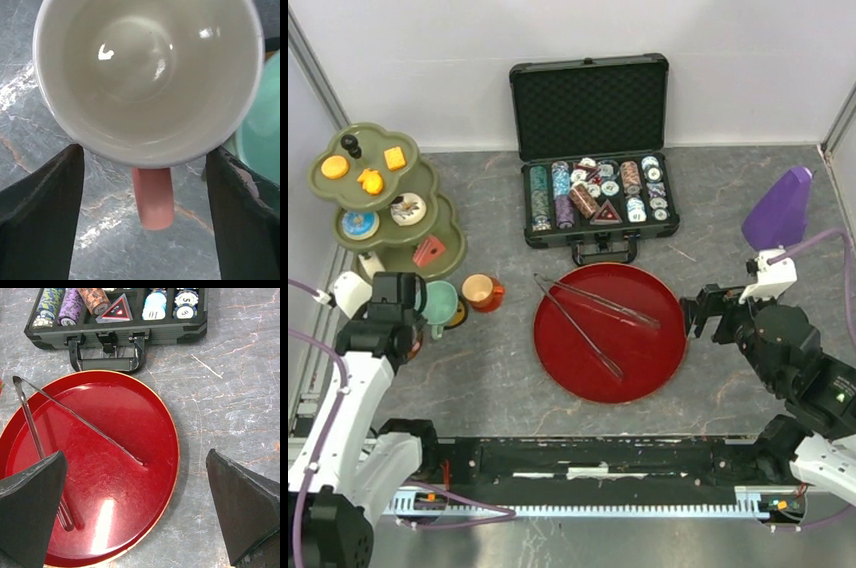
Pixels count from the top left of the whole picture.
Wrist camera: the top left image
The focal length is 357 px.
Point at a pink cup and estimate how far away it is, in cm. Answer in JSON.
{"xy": [147, 49], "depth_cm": 16.1}
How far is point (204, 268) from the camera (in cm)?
25.9
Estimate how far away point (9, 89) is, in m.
0.226
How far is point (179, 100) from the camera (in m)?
0.156
